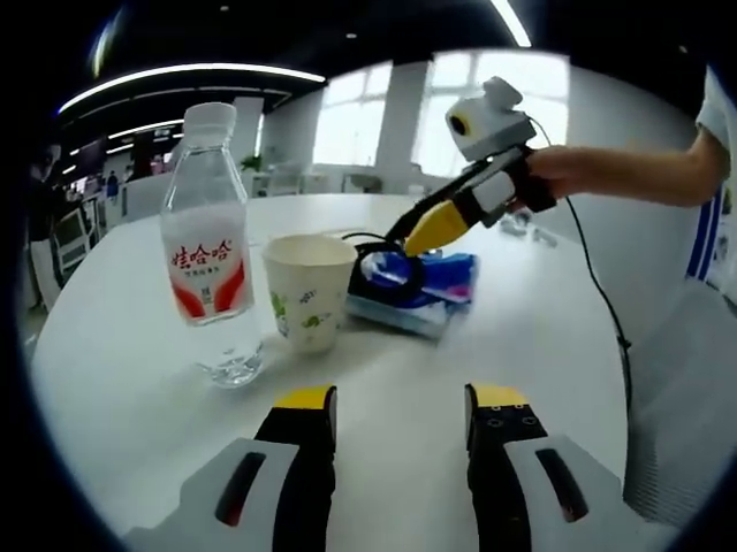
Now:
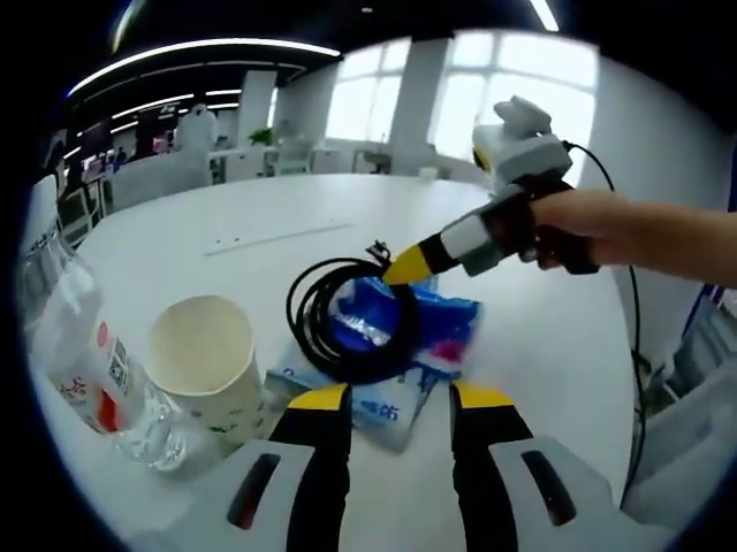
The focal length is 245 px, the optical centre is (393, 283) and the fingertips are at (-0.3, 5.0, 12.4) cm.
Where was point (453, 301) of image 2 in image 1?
[453, 257]
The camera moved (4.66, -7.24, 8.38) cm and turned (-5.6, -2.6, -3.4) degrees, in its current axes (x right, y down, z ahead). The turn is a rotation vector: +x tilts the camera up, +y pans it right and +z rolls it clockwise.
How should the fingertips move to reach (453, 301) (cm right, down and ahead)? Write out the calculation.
In image 1: (453, 257)
Lens distortion: small
Without the rotation = (453, 257) rotated by (5.6, 2.6, 3.4) degrees = (468, 236)
Disparity in y = 236 − 301 = -65 px
Pixels from centre = 236 − 283 = -47 px
Depth = (focal length × move down − pixels from centre × move ahead) ÷ disparity = (245 × (-7.24) − (-47) × 8.38) ÷ (-65) = (-1773.8 − (-393.86)) ÷ (-65) = -1379.94 ÷ (-65) = 21.2 cm
Right of the camera ≈ 5.3 cm
Down from the camera ≈ 1.7 cm
From the fingertips = (right, down, depth) − fingertips = (5.3, 1.7, 21.2) − (-0.3, 5.0, 12.4) = (5.6, -3.3, 8.8) cm
Is that point where the fingertips would close? no
